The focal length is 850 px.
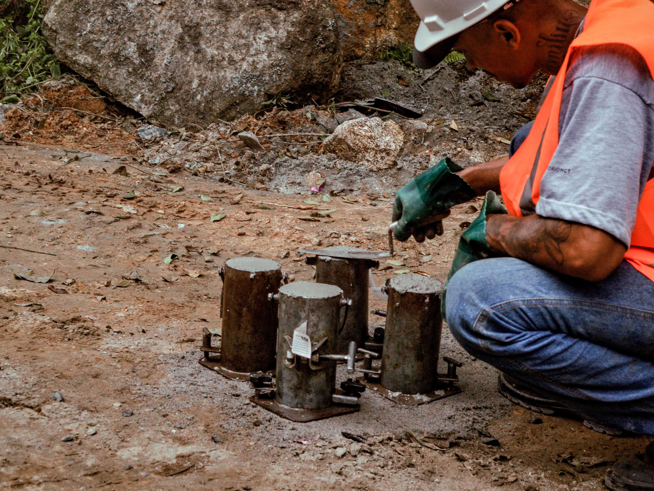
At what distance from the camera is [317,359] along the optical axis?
2.41 meters

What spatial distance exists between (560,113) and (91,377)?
162 cm

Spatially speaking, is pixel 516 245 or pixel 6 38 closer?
pixel 516 245

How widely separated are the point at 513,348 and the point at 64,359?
4.81 feet

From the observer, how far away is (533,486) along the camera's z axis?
2.14 meters

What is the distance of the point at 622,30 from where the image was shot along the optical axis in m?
1.83

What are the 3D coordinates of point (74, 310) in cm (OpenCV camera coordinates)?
(-91, 24, 321)

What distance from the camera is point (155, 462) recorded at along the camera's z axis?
7.11 ft

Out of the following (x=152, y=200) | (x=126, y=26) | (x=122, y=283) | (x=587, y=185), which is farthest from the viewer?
(x=126, y=26)

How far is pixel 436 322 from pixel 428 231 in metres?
0.30

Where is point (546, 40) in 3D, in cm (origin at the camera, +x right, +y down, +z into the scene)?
(55, -52, 209)

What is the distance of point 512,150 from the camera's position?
267 centimetres

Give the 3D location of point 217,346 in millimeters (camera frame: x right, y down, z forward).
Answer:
(-369, 345, 2954)

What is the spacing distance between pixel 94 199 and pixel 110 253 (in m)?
0.85

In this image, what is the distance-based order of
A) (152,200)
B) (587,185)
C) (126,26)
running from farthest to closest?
(126,26), (152,200), (587,185)

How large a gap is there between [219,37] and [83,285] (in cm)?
306

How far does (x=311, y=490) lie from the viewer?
2.05m

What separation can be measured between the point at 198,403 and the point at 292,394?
282 millimetres

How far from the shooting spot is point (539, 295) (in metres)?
2.02

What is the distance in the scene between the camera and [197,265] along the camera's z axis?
12.7 feet

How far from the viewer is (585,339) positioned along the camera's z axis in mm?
2028

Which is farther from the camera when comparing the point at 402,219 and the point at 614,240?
the point at 402,219

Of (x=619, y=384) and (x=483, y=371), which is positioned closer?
(x=619, y=384)
